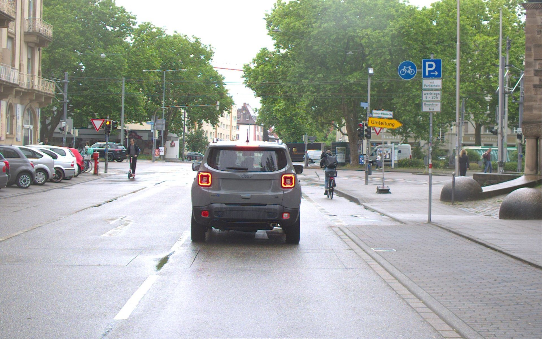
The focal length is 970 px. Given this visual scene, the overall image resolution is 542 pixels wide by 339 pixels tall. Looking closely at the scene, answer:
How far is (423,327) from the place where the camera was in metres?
8.37

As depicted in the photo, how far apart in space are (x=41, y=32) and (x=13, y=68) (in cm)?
862

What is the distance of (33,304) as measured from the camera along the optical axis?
9.21 m

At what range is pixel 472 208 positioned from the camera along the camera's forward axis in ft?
87.2

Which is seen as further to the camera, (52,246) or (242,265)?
(52,246)

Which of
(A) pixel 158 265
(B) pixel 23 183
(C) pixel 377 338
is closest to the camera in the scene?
(C) pixel 377 338

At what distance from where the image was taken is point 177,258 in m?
13.3

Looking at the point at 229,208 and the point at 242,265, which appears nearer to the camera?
the point at 242,265

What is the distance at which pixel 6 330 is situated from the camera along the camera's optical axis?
8.01 metres

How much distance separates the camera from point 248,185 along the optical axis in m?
15.1

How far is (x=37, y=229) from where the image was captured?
57.5 feet

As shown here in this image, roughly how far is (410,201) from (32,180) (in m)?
13.9

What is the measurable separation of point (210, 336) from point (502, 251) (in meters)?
8.29

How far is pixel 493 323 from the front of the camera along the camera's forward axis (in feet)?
27.8

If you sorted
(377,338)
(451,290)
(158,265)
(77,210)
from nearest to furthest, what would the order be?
(377,338)
(451,290)
(158,265)
(77,210)

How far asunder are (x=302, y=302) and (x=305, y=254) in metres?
4.77

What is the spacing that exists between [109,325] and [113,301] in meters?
1.40

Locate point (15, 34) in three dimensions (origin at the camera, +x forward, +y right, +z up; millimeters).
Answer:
(55322, -14539, 7487)

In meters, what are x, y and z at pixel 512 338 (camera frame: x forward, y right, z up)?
(7.83, 1.97, -1.39)

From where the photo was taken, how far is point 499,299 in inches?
396

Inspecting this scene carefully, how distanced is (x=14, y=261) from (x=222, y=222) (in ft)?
11.1

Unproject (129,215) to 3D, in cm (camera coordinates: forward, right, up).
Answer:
(2117, -305, -108)
